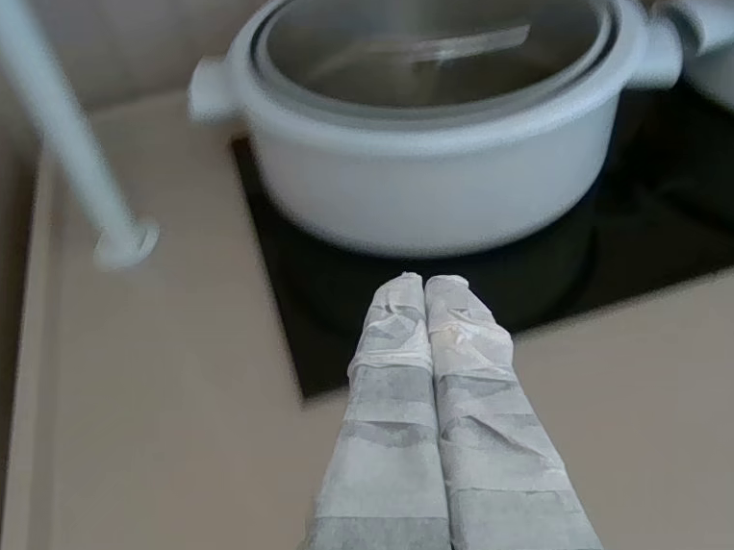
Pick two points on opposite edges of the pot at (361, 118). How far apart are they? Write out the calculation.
Actual size ~ 33.8 cm
Opposite edges: (194, 118), (613, 118)
Apparent size = 613 - 194 = 419 px
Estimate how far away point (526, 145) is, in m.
0.442
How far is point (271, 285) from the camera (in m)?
0.513
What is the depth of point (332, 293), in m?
0.503
